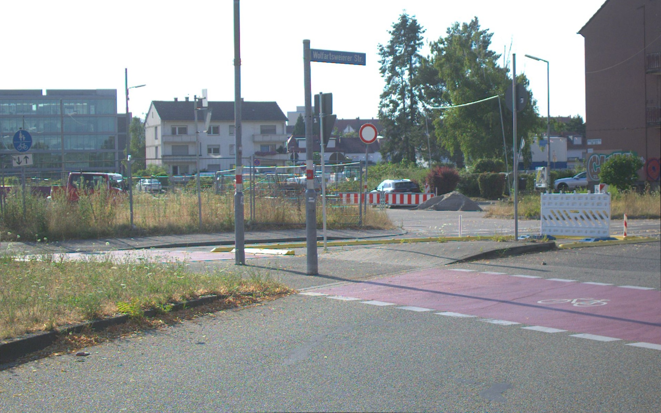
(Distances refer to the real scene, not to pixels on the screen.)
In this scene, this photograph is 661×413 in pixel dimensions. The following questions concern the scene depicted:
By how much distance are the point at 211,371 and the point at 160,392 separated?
3.09 feet

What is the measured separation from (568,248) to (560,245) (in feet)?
2.74

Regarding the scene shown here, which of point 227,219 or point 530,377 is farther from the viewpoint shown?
point 227,219

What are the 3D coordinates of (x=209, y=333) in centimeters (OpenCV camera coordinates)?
(-114, 125, 1130)

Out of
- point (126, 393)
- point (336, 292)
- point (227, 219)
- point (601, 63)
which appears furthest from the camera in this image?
point (601, 63)

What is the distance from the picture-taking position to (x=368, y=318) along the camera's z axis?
1246 centimetres

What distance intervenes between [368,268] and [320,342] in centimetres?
796

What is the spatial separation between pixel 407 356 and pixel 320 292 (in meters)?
5.20

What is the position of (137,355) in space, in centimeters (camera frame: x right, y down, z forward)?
(-160, 128, 992)

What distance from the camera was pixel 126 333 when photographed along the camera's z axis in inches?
444

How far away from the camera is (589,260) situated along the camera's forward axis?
19.8 metres

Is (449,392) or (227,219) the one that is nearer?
(449,392)

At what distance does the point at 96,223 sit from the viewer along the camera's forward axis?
98.1ft

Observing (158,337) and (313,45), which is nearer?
(158,337)

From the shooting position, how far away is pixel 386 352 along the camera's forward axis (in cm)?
1005

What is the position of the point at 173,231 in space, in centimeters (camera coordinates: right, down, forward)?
(-397, 74, 3034)

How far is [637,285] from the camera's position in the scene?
52.0ft

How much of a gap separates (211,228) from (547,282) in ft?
52.4

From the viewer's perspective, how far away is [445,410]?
25.0 ft

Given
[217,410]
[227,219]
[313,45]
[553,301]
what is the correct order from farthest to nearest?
1. [227,219]
2. [313,45]
3. [553,301]
4. [217,410]

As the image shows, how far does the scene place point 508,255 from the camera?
2091cm

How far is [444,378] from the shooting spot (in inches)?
345

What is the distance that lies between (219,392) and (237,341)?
8.30 ft
